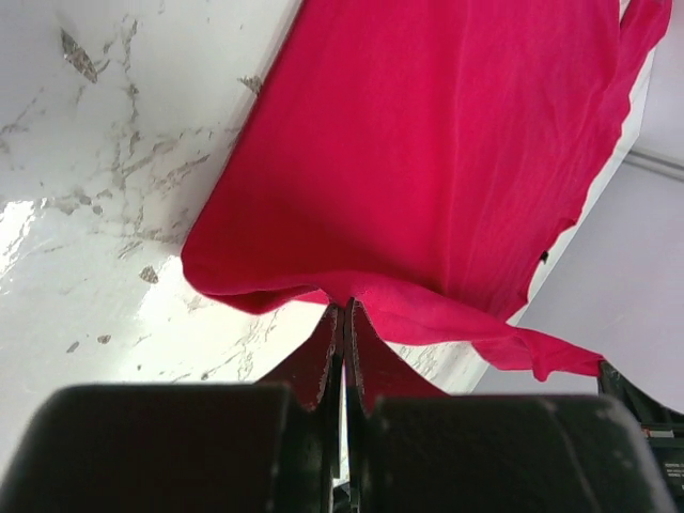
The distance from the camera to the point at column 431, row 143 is 27.3 cm.
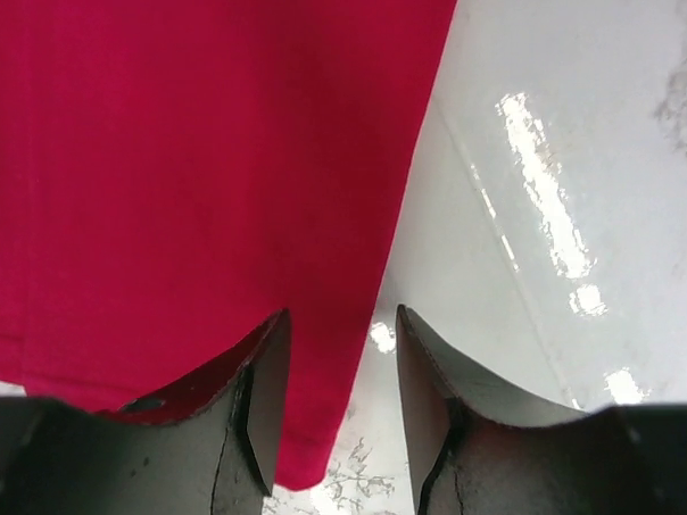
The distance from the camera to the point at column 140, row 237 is 15.6 cm.
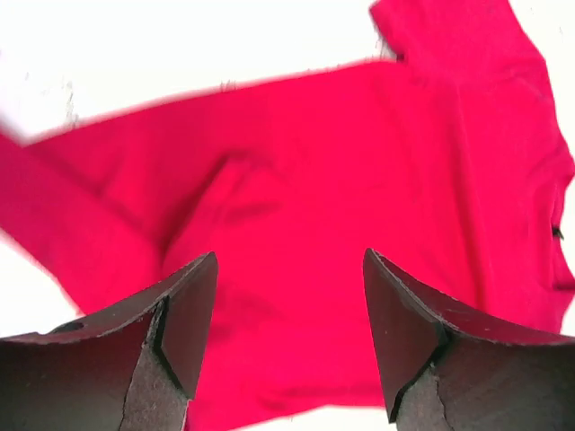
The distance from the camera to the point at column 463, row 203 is 35.9 cm.
